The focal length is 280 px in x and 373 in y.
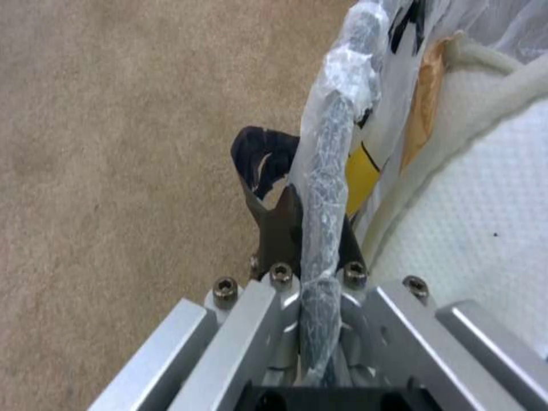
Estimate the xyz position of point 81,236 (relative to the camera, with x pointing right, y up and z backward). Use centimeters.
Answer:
(-26.9, -2.8, -38.3)

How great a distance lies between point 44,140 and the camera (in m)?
0.419

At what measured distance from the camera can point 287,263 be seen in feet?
0.348

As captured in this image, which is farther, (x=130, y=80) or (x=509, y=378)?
(x=130, y=80)

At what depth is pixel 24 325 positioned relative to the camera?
348 millimetres

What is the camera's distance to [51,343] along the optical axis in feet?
1.130

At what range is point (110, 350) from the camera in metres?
0.346

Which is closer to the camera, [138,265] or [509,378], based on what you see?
[509,378]

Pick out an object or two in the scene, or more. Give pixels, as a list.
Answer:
- slipper (479, 216)

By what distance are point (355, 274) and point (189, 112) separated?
405 mm

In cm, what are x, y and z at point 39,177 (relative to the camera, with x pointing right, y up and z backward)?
(-34.5, 3.5, -40.3)

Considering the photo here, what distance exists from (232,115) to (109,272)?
24.6cm

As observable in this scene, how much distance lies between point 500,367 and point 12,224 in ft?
1.721

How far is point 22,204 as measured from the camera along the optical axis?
0.390 metres

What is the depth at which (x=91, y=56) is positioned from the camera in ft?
1.528

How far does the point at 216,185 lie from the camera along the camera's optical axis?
1.356ft

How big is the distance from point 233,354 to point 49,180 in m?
0.467

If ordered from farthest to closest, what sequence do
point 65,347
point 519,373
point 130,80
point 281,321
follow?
point 130,80 → point 65,347 → point 281,321 → point 519,373
